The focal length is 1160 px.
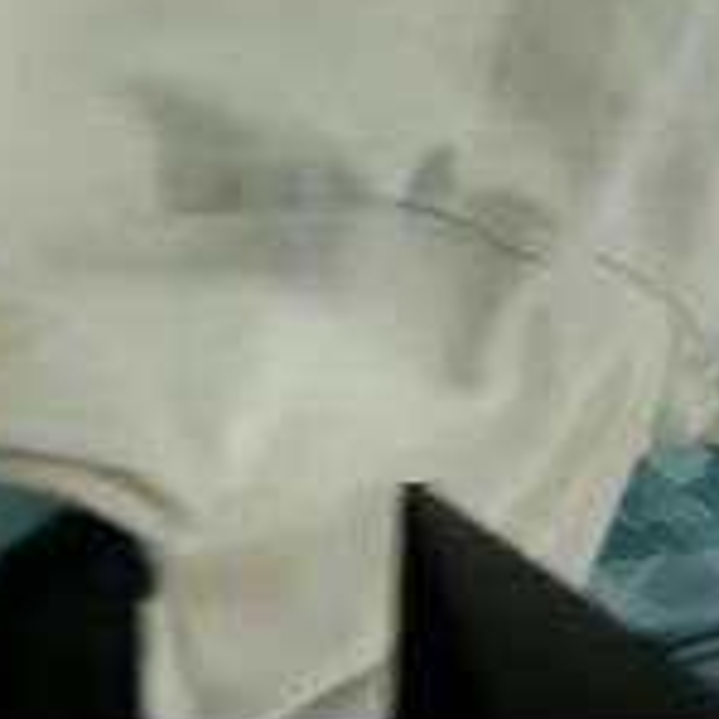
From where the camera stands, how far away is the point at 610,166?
19.6 centimetres

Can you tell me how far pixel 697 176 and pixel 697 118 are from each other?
17 mm

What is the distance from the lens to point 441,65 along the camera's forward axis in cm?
16.0

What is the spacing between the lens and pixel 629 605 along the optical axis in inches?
14.95

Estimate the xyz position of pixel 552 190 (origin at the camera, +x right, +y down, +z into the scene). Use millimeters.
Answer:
(32, -28, 193)

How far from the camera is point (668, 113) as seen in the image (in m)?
0.195

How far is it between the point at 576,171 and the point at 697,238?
0.161 ft

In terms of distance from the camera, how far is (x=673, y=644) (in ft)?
1.461

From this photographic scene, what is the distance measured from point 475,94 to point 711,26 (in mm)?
43

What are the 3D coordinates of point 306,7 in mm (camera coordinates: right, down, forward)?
(-6, -43, 140)

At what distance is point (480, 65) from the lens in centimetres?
16.4

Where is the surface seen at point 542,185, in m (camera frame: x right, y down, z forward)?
(0.030, -0.028, 0.191)

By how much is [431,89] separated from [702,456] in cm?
18.4

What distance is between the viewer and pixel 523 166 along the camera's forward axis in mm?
185

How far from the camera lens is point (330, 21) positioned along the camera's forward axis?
14.4cm

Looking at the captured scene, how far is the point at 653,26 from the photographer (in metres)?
0.176

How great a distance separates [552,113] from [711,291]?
0.281ft

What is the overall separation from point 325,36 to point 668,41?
6.3 cm
